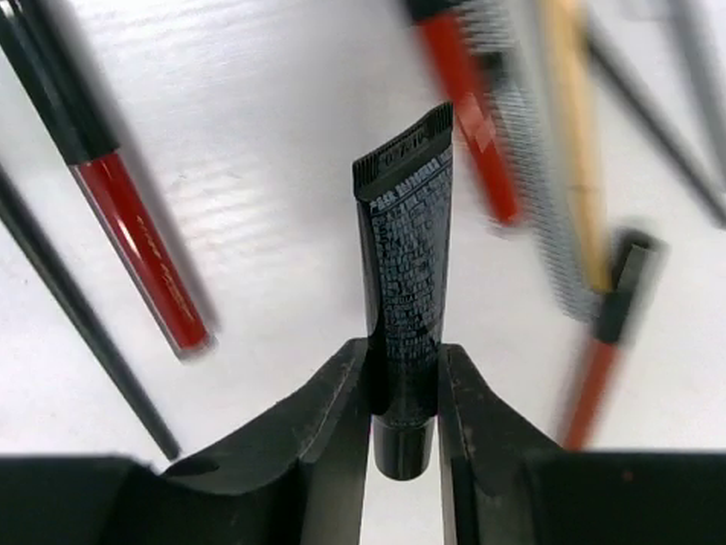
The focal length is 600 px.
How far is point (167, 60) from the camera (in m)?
0.15
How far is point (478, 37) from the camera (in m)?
0.16
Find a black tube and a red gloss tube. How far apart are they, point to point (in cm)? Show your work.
Black tube: pixel (401, 180), depth ~ 10.2 cm
Red gloss tube: pixel (19, 17), depth ~ 13.3 cm
Offset across the image ~ 9.8 cm
Depth offset = 13.3 - 10.2 = 3.1 cm
Total distance = sqrt(offset across the image**2 + depth offset**2) = sqrt(9.8**2 + 3.1**2) = 10.3 cm
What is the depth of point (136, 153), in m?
0.16
